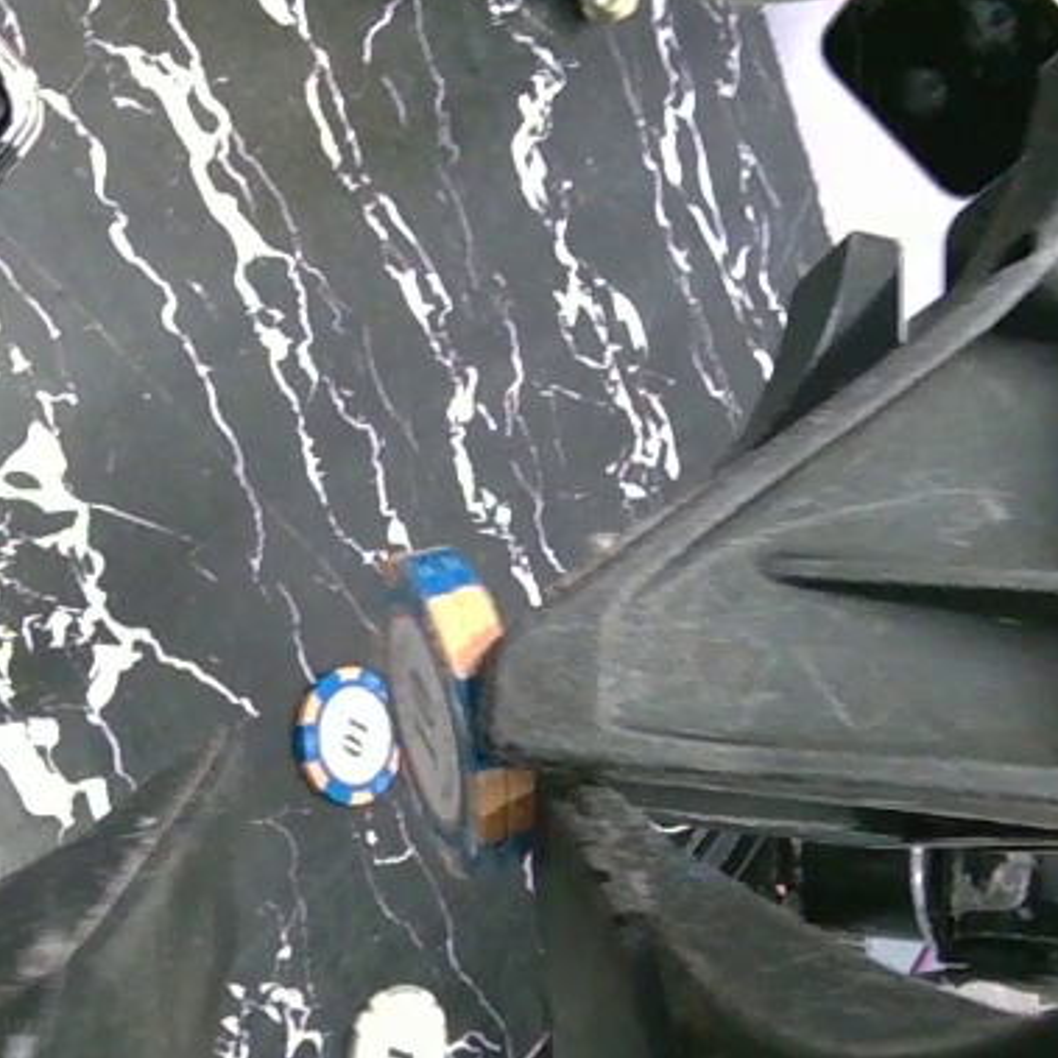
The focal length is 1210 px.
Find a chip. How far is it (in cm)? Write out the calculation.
Location: (347, 755)
Opposite edges: (347, 668), (347, 805)
Apparent size = 805 − 668 = 137 px
Real size ≈ 3.9 cm
Distance = focal length × real size ÷ apparent size = 1210 × 3.9 ÷ 137 = 34.4 cm
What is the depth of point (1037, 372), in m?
0.14
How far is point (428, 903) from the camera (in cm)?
37.2
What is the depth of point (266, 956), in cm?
32.6
